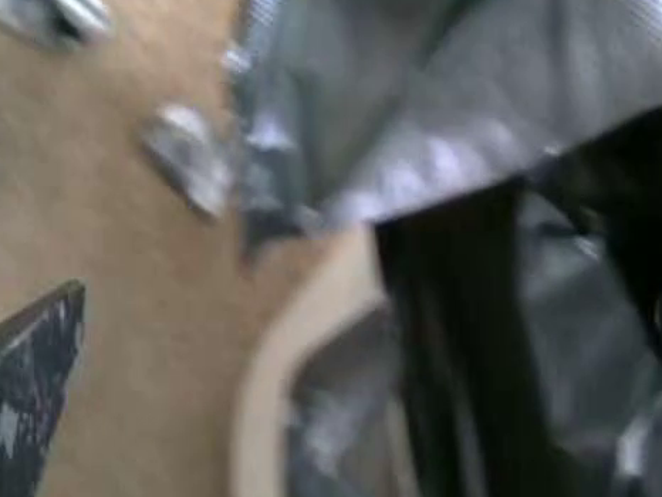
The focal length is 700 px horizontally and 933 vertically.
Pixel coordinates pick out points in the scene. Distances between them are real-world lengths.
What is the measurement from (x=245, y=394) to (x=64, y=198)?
0.136m

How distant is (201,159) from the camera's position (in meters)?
0.455

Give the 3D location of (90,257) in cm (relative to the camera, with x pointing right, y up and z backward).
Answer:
(-13.9, -0.4, -39.7)

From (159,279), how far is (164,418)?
0.209 feet

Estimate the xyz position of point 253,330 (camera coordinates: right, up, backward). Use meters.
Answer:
(-0.049, -0.039, -0.443)

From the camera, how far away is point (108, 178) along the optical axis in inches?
16.46

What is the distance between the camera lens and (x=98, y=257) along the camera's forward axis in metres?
0.401

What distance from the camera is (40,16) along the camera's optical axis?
42.1 centimetres

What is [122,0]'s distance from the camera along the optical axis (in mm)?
457

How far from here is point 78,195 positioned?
40.5 cm

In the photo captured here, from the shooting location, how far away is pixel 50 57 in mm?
419

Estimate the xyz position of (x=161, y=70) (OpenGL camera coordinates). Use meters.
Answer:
(-0.112, 0.088, -0.459)

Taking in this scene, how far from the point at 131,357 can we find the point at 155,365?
0.048ft

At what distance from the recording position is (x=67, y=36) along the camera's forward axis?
1.405ft

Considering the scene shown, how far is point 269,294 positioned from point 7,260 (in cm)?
16.1

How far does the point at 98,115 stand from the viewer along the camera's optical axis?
42.6 cm
